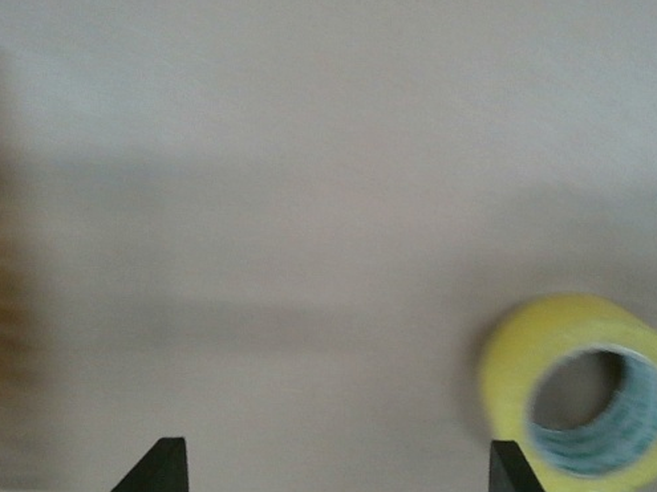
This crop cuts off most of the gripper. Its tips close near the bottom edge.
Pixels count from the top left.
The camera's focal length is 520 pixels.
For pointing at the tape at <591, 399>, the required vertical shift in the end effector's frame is down.
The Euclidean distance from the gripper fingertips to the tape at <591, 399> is 21.9 centimetres.
